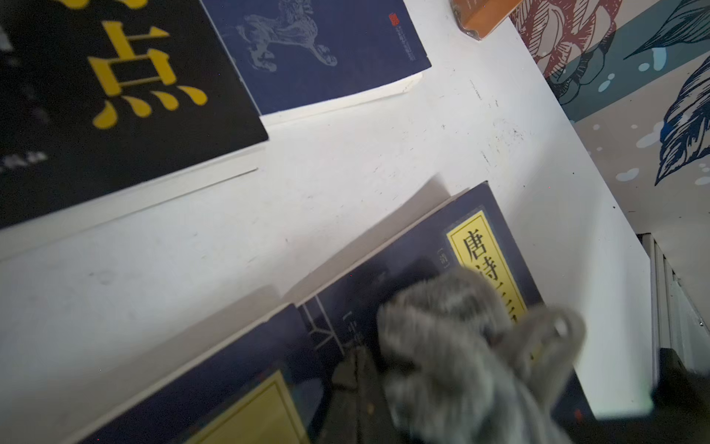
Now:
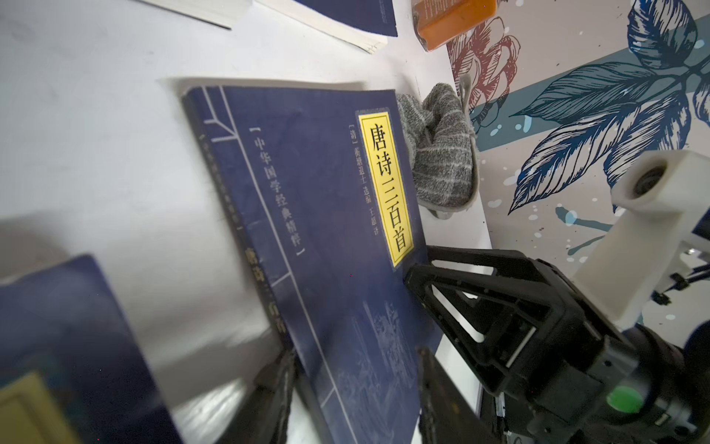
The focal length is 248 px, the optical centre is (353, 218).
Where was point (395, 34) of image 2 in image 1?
[428, 65]
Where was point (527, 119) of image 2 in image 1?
[658, 52]
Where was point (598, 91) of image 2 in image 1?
out of view
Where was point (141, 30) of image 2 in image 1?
[186, 219]
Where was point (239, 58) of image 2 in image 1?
[270, 190]
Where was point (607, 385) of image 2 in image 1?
out of view
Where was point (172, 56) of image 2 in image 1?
[213, 226]
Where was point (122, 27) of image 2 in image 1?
[173, 225]
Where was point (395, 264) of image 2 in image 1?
hidden
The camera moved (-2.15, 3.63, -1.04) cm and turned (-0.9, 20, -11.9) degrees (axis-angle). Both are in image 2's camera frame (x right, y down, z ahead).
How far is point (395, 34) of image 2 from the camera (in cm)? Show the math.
In image 1: (428, 65)
Lens distortion: small, but non-square pixels can throw off triangulation
Depth by eye ~ 18.6 cm
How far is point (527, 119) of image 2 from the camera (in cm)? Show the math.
In image 1: (658, 52)
Lens distortion: small, but non-square pixels can throw off triangulation
Depth by eye ~ 48.3 cm
